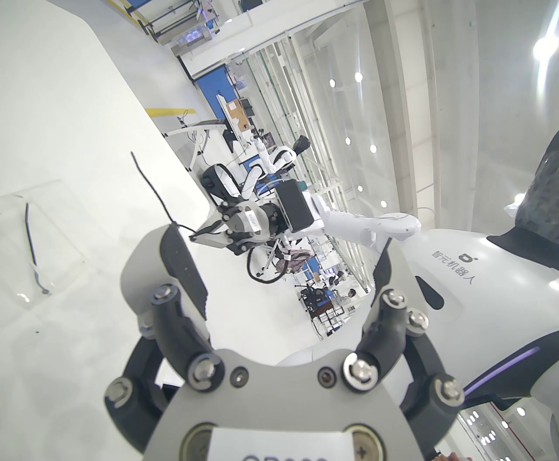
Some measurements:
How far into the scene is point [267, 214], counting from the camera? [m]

~0.36 meters

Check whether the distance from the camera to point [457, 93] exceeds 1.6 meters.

yep

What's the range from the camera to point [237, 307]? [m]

~2.22 meters

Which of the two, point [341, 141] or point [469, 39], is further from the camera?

point [341, 141]

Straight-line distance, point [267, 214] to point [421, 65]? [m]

~4.36 meters

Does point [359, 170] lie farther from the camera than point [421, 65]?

yep

